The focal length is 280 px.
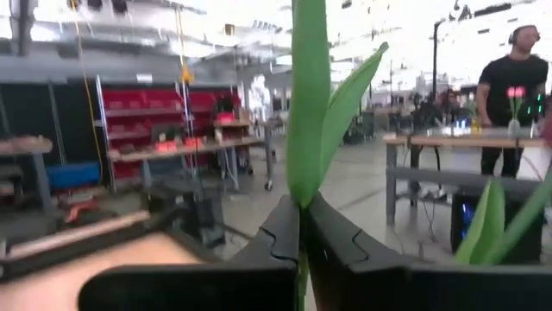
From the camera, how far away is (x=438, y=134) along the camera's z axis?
2260 mm

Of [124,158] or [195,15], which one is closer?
[124,158]

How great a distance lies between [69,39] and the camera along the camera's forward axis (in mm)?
3983

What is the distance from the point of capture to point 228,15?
459.7cm

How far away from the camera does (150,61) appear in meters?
4.598

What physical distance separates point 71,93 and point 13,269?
12.850 feet

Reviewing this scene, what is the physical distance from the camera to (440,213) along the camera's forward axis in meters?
2.748

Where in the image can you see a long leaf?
(345,95)

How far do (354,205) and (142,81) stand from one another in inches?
132.87

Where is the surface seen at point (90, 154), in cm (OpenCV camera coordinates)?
(-249.2, -3.3, 370.3)

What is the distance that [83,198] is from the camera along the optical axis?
3523 mm

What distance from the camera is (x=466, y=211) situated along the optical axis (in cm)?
198.5

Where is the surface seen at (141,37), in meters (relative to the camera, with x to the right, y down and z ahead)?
(-2.156, -1.889, 4.387)

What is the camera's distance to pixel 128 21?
13.932 feet

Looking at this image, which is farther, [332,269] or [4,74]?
[4,74]

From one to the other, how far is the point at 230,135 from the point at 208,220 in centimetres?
178.9

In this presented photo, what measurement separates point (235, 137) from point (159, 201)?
5.661 ft

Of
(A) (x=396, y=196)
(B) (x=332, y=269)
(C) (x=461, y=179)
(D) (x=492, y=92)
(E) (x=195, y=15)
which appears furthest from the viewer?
(E) (x=195, y=15)
